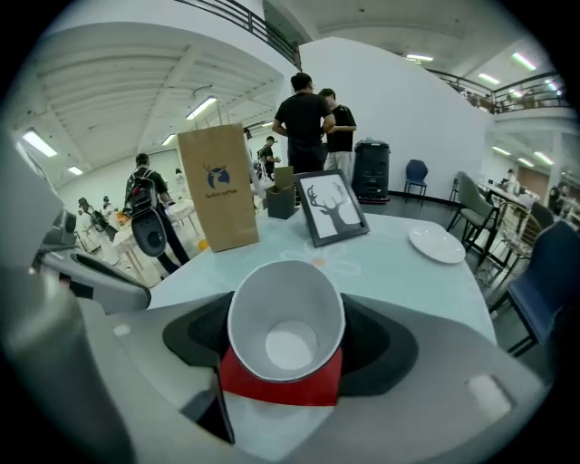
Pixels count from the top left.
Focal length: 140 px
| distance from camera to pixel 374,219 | 37 cm |
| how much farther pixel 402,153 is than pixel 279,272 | 185 cm |
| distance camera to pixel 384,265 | 22 cm |
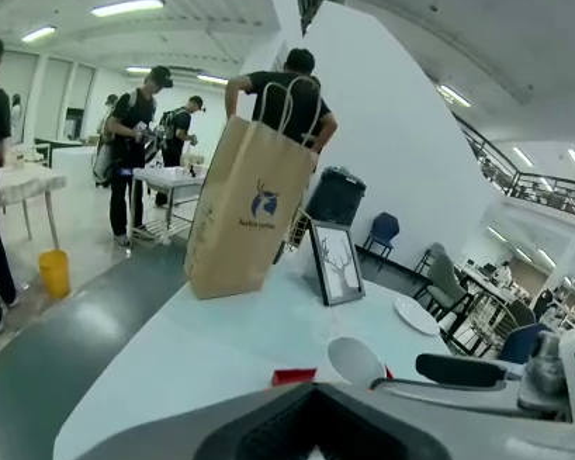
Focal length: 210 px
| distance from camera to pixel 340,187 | 251 cm |
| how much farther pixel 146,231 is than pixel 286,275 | 148 cm |
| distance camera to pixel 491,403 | 6 cm |
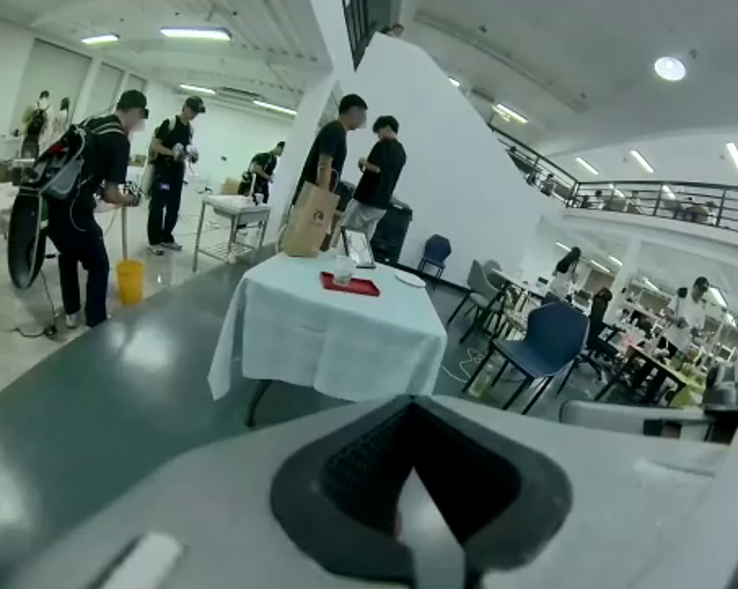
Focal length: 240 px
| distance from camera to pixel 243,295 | 66 cm |
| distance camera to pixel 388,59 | 289 cm |
